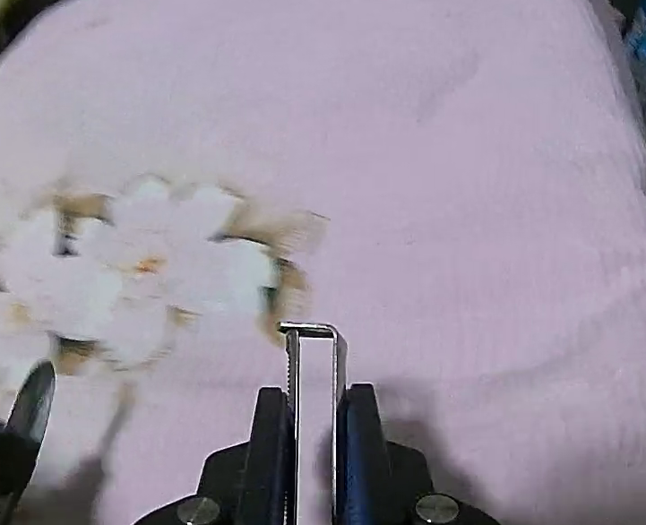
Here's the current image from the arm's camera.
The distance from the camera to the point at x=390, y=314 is 17.0cm.
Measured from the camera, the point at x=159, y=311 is 20.1cm away.
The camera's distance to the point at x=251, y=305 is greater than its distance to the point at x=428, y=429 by 4.5cm.
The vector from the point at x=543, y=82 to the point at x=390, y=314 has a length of 11.7cm.
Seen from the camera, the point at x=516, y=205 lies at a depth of 17.7cm.
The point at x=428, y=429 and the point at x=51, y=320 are 16.4cm apart.
